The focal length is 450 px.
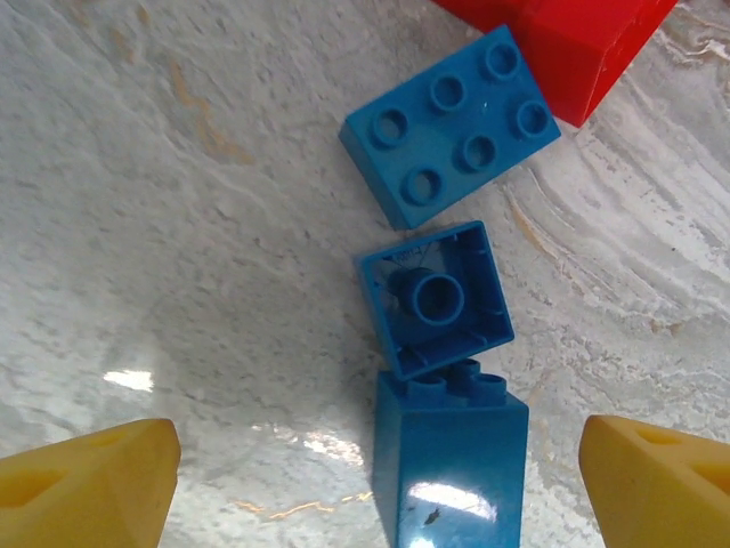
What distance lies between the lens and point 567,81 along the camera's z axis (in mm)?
114

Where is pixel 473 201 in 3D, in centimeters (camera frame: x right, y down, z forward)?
(3.1, -2.2, 13.3)

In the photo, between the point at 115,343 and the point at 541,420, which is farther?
the point at 541,420

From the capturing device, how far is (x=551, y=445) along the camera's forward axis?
14.4 centimetres

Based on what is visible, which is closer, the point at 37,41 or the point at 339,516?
the point at 37,41

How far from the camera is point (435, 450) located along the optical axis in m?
0.104

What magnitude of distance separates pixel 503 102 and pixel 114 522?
0.394 feet

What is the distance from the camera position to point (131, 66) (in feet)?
0.377

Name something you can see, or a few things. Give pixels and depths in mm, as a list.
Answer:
- upturned blue lego (436,299): 115 mm
- tall blue lego (451,457): 105 mm

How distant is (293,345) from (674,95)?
0.468ft

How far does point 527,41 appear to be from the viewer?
0.363 ft

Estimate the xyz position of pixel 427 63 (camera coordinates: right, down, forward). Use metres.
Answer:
(0.016, -0.060, 0.127)

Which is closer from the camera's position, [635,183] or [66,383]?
[66,383]

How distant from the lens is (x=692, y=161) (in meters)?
0.144

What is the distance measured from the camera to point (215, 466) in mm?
126

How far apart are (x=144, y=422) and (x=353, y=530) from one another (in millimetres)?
79

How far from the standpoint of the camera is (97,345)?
4.68 inches

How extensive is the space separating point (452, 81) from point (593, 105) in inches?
1.78
